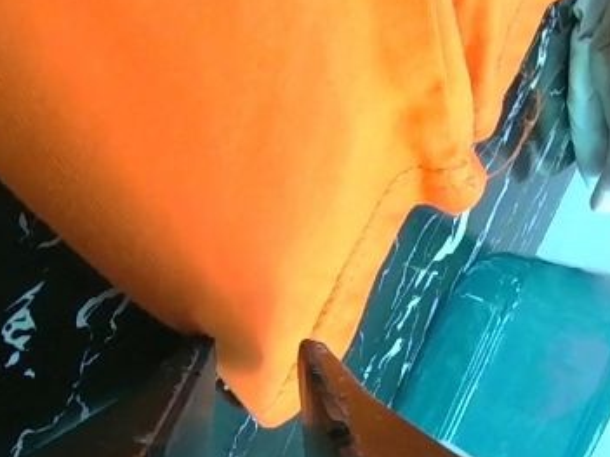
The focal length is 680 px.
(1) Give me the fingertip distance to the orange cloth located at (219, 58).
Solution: 3 in.
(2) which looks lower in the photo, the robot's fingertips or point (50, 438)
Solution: Point (50, 438).
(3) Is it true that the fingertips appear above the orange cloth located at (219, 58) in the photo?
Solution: No.
